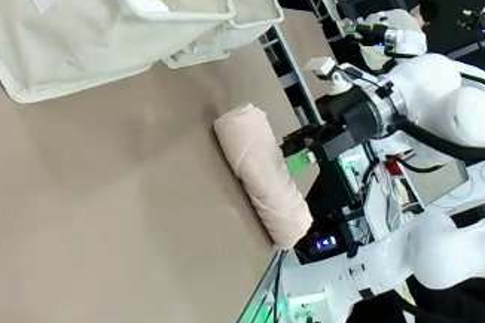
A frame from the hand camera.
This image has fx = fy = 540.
Before I do anything, I need to know how wide the cream-pink towel roll located at (243, 133) is.
Answer:
The cream-pink towel roll located at (243, 133): about 6.6 centimetres.
